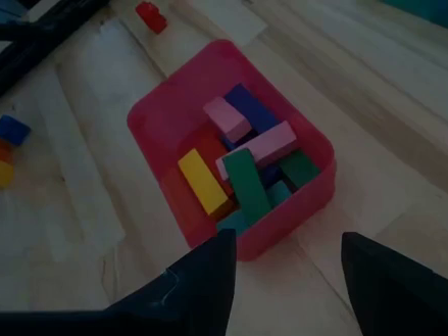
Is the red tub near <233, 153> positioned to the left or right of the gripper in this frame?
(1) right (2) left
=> (2) left
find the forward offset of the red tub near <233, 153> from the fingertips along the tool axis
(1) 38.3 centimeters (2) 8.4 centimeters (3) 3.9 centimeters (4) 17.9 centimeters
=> (4) 17.9 centimeters
